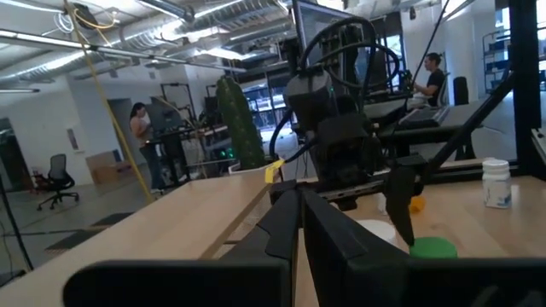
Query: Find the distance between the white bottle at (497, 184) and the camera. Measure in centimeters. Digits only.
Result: 50
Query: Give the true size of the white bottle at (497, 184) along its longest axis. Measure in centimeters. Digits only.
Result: 9
